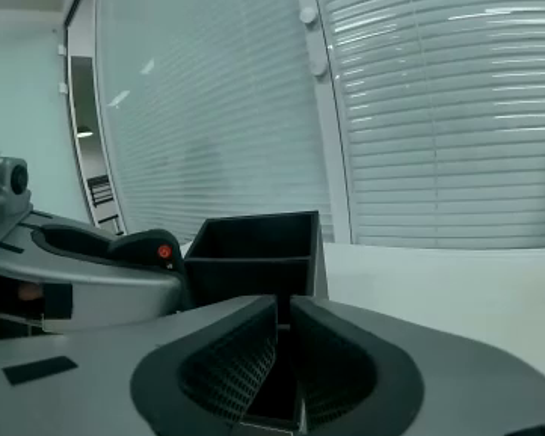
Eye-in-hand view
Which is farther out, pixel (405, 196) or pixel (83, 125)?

Pixel (83, 125)

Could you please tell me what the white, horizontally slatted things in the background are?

They are window blinds.

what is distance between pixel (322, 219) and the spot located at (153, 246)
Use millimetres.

377mm

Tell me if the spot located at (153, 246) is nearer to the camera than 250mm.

Yes

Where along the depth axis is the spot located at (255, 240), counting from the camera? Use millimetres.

257mm

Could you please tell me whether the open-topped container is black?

Yes, it is black.

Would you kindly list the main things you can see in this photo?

I can see a black open-topped container, gripper fingers, part of some grey and black robotic equipment, a white surface, and glass panels with white blinds.

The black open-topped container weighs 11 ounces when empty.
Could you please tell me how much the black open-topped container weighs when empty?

The black open-topped container weighs 11 ounces when empty.

